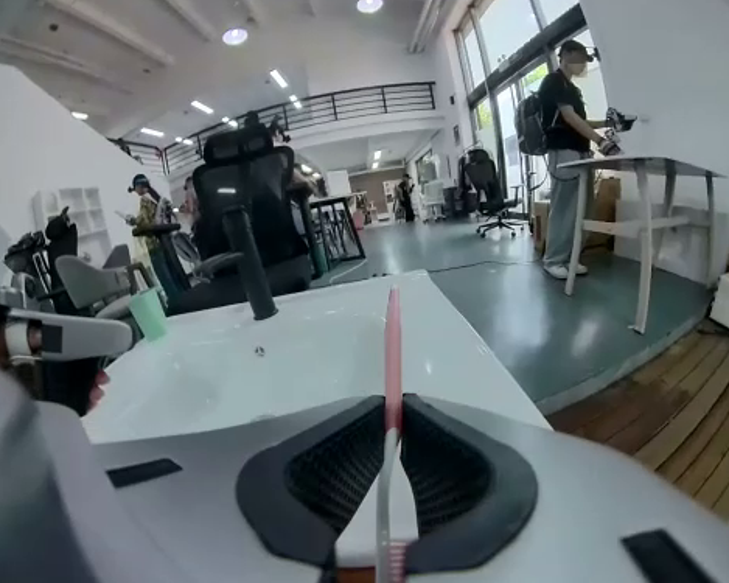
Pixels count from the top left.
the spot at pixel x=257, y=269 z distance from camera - 0.38 m
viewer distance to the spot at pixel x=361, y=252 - 2.59 m
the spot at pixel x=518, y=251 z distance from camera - 2.02 m
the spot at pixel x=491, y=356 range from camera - 0.20 m
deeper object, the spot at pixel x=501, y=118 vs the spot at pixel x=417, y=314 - the spot at pixel x=501, y=118
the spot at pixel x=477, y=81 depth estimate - 3.36 m
